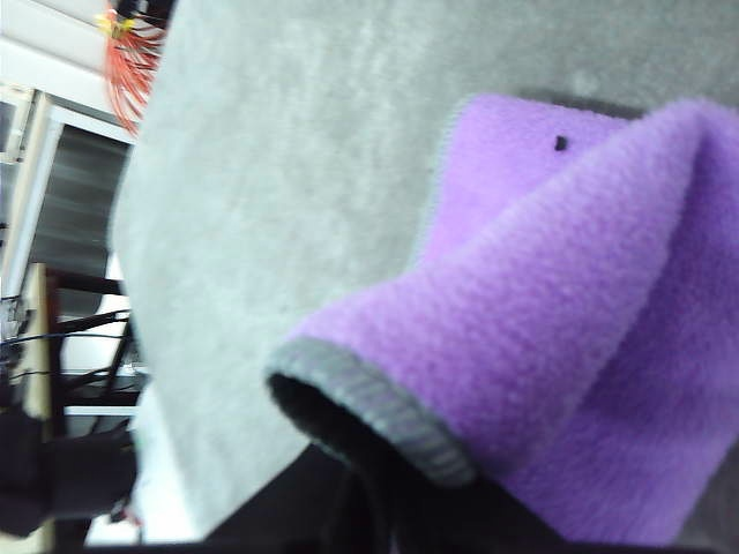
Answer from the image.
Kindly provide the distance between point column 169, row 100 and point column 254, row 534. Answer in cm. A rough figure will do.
58 cm

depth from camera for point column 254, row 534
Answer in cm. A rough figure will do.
7 cm

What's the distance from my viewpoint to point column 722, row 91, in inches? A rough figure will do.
5 in

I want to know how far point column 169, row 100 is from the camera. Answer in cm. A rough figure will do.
56 cm

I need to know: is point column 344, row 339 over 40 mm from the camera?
Yes

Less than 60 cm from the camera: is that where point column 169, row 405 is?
Yes

